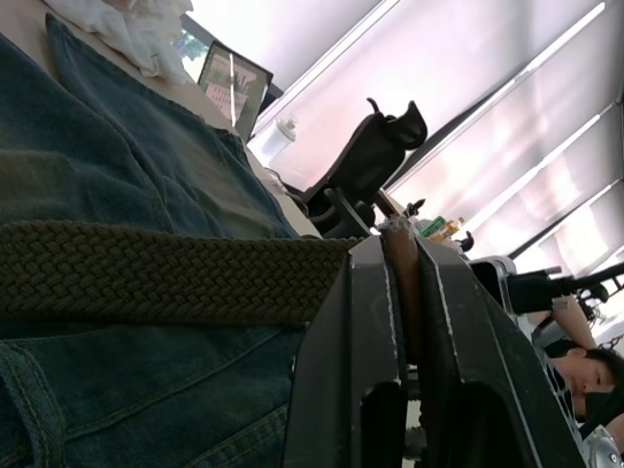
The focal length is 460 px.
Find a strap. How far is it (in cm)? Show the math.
Pixel: (143, 270)
Edge pixels: (173, 323), (176, 236)
Size in the image = sqrt((176 - 173)^2 + (323 - 236)^2) = 87 px
True size: about 3.9 cm
Depth = focal length * true size / size in the image = 460 * 3.9 / 87 = 20.6 cm
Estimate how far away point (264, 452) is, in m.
0.23
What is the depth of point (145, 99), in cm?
46.6
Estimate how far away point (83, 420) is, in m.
0.16
